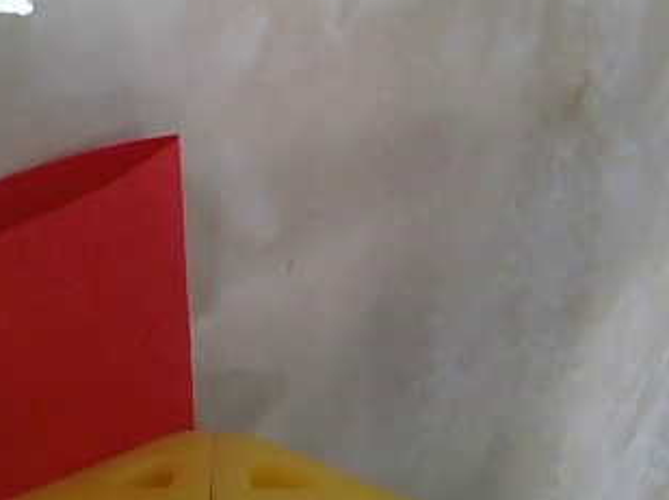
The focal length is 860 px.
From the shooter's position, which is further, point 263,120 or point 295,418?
point 295,418

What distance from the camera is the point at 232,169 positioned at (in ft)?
0.293

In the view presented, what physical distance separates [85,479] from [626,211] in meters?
0.146

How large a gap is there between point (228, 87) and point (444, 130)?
1.79 inches

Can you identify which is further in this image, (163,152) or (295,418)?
(295,418)

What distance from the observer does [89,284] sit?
73 mm

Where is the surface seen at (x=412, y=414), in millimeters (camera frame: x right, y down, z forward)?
(11, 25, 137)

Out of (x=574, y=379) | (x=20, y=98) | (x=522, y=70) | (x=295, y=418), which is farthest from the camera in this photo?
(x=574, y=379)

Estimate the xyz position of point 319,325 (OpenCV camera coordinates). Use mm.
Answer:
(-2, 9, 110)

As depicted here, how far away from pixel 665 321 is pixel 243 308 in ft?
0.565

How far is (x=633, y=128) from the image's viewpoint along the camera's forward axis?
7.20 inches

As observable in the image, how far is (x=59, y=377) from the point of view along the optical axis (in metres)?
0.073

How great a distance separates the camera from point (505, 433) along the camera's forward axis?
169 mm

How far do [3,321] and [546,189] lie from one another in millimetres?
111

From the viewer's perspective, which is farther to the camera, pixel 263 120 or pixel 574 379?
pixel 574 379

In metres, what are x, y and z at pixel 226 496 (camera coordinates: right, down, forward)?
(-0.010, 0.021, 0.076)

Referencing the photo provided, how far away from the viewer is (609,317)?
0.658ft

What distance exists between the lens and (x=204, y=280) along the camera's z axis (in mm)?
90

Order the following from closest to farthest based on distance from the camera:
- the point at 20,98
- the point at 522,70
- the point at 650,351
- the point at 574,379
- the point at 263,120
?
the point at 20,98, the point at 263,120, the point at 522,70, the point at 574,379, the point at 650,351

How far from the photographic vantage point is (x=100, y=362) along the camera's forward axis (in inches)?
3.02

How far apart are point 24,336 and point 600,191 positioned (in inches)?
5.29

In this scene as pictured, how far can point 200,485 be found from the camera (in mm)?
78
